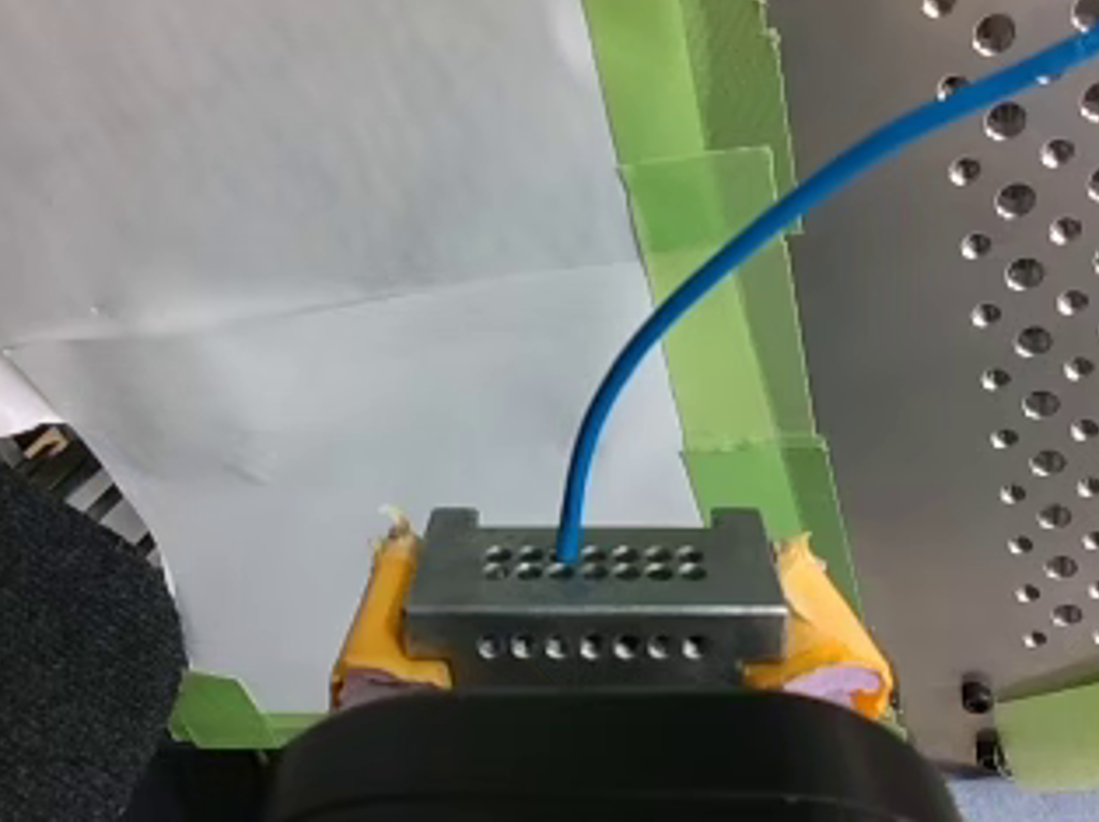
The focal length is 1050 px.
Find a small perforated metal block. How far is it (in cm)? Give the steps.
Pixel: (649, 617)
Edges: (407, 598), (782, 598)
Size in the image = 782 - 407 = 375 px
True size ≈ 4.2 cm
Distance = focal length · true size / size in the image = 1050 · 4.2 / 375 = 11.8 cm
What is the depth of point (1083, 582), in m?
0.316
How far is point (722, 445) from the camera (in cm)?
31.9
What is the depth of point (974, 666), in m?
0.349
